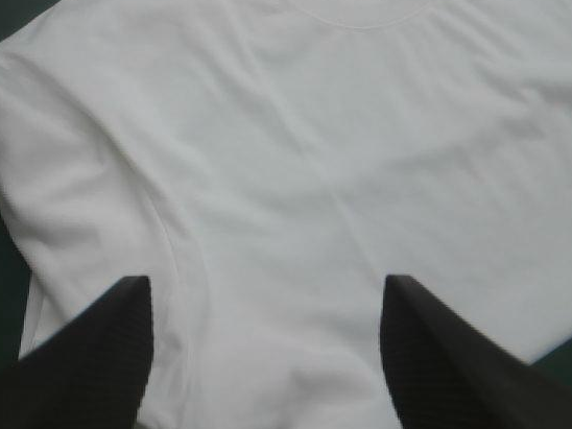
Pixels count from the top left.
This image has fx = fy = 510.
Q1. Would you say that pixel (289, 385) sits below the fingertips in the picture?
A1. Yes.

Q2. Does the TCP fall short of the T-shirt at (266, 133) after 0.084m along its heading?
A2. Yes.

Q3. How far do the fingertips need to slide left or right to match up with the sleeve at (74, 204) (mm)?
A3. 98 to the left

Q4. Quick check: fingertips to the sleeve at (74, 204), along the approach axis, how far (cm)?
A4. 14.3

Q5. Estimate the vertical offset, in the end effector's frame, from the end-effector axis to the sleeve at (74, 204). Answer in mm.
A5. 36 down

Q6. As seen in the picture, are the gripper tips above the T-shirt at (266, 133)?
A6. No.

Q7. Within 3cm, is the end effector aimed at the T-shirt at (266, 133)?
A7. Yes.

